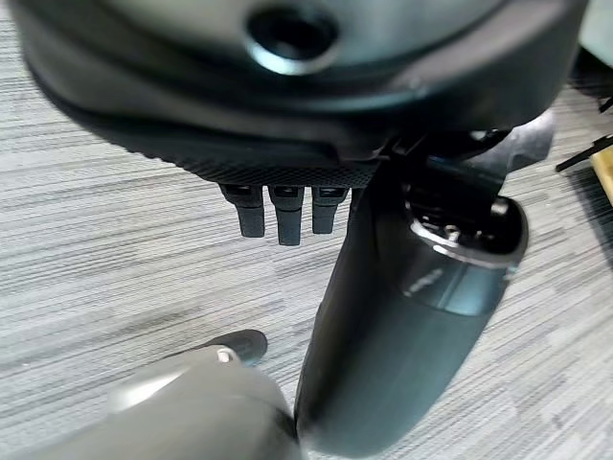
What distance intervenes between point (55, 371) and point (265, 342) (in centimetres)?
35.0

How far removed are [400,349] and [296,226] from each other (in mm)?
124

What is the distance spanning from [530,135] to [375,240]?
0.136ft

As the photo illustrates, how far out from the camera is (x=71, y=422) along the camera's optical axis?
47.1 centimetres

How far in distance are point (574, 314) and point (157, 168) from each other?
3.618ft

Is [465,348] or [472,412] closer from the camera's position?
[465,348]

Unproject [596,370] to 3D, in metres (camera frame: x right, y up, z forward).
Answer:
(0.747, -0.350, 0.774)

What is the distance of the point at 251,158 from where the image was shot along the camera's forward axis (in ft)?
0.222

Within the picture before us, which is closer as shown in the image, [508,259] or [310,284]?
[508,259]

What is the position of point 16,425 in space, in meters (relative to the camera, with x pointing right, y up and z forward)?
(-0.492, -0.298, 0.452)

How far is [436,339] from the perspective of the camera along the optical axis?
0.066m

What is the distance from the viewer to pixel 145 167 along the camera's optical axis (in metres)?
0.586

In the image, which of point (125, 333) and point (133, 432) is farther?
point (125, 333)

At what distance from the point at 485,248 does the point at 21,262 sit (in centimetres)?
71.4

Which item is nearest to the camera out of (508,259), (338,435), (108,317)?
(508,259)

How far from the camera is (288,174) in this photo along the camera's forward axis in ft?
0.268

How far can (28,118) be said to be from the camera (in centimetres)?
55.2

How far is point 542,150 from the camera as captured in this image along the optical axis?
67mm

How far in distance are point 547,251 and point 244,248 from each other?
81.7cm

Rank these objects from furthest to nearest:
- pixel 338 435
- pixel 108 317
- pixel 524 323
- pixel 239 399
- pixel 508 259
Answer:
pixel 524 323 > pixel 108 317 > pixel 239 399 > pixel 338 435 > pixel 508 259

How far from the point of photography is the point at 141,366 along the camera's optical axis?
0.510m

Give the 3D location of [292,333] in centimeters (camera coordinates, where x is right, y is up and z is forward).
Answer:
(-5.6, -18.7, 58.3)

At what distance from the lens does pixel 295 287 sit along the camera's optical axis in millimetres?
606
